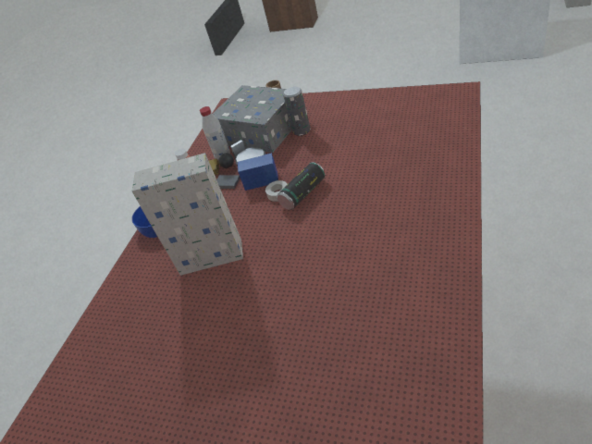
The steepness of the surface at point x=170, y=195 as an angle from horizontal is 90°.
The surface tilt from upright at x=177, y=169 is 90°.
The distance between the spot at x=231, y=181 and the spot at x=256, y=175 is 9.0 cm.
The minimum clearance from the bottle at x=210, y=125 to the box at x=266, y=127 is 1.6 cm.
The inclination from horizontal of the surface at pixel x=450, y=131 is 0°.
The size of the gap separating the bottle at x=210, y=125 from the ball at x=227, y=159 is 2.4 cm.
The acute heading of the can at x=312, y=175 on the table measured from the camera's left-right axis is 51°.
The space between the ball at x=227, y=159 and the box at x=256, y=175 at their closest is 7.1 cm.
